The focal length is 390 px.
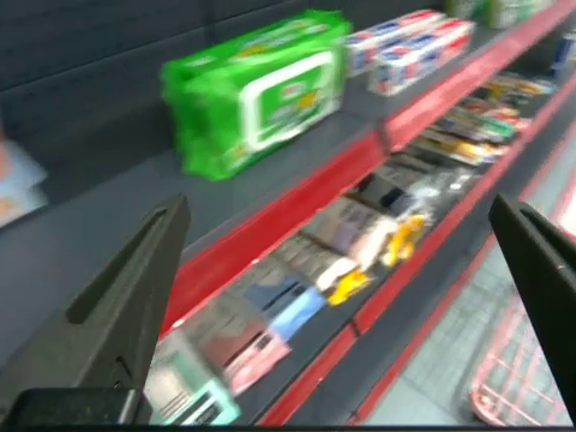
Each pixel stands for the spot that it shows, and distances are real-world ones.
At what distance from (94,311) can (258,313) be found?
0.65 metres

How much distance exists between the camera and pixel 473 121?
1.19m

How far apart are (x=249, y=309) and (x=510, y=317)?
39.41 inches

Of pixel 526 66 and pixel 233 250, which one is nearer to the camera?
pixel 233 250

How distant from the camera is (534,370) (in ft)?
3.79

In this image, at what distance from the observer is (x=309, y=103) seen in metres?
0.41

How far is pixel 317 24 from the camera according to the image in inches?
16.08

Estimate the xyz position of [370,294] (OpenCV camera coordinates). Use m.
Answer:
(0.163, 0.158, 0.781)

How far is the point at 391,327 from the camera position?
112.7 centimetres

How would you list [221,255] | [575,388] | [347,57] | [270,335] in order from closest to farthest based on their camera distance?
[575,388], [221,255], [347,57], [270,335]

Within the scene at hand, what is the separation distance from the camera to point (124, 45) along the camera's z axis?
0.55 metres

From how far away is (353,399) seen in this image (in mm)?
1001

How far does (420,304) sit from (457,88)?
0.78 m

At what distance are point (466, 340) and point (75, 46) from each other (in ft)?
4.11

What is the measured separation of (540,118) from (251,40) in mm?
1191

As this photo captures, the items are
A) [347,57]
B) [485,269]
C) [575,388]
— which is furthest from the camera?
[485,269]

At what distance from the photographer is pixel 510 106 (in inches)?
49.47

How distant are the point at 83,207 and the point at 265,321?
408 millimetres

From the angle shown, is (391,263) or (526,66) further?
(526,66)

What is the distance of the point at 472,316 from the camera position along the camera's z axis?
1.28m

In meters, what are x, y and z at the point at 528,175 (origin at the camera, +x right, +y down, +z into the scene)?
(1.006, -0.168, 1.600)

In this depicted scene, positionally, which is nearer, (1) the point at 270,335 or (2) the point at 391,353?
(1) the point at 270,335

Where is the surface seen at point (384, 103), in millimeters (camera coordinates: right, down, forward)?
(118, -138, 482)
